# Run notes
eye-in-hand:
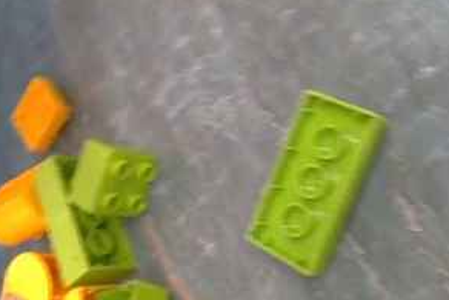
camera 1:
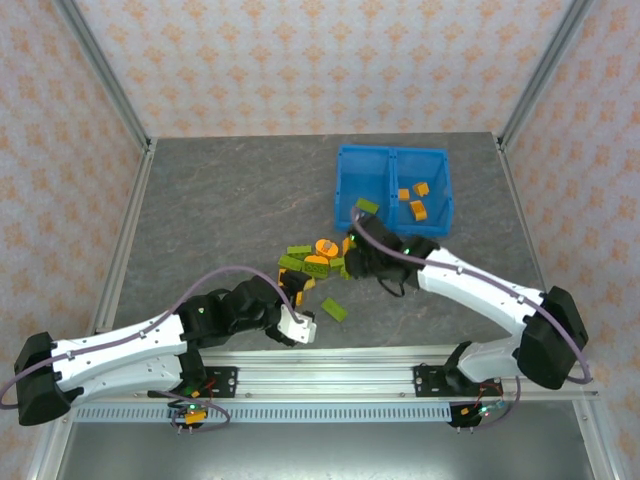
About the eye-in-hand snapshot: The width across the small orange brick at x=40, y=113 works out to 4 cm.
